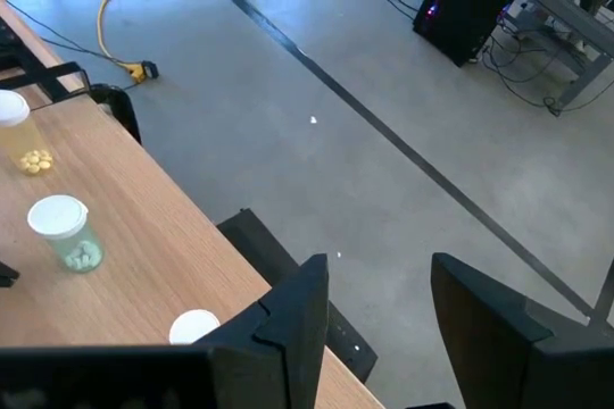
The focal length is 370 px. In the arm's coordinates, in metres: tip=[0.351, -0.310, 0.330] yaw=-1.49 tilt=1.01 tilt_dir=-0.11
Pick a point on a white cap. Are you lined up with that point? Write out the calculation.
White cap: at (59, 211)
Spot straight below the gripper: (287, 383)
Error right in the image ≈ -0.149 m
Error up in the image ≈ 0.070 m
Image right, in the arm's axes = (cos(yaw), sin(yaw)) = (cos(-1.49), sin(-1.49)) = (0.081, -0.997)
Image up, in the arm's axes = (-sin(yaw), cos(yaw)) = (0.997, 0.081)
Move = error right × image right + error up × image up = -0.149 × (0.081, -0.997) + 0.070 × (0.997, 0.081) = (0.058, 0.154) m
Target = tip + move = (0.351, -0.310) + (0.058, 0.154) = (0.409, -0.156) m
Distance to move = √(0.058² + 0.154²) = 0.165 m
Lined up (within 0.02 m)? 0.165 ≥ 0.02, so no
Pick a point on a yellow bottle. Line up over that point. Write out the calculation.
Yellow bottle: at (3, 103)
Spot straight below the gripper: (287, 383)
Error right in the image ≈ -0.209 m
Error up in the image ≈ 0.141 m
Image right, in the arm's axes = (cos(yaw), sin(yaw)) = (cos(-1.49), sin(-1.49)) = (0.081, -0.997)
Image up, in the arm's axes = (-sin(yaw), cos(yaw)) = (0.997, 0.081)
Move = error right × image right + error up × image up = -0.209 × (0.081, -0.997) + 0.141 × (0.997, 0.081) = (0.124, 0.220) m
Target = tip + move = (0.351, -0.310) + (0.124, 0.220) = (0.475, -0.090) m
Distance to move = √(0.124² + 0.220²) = 0.253 m
Lined up to begin with (within 0.02 m)? 0.253 ≥ 0.02, so no
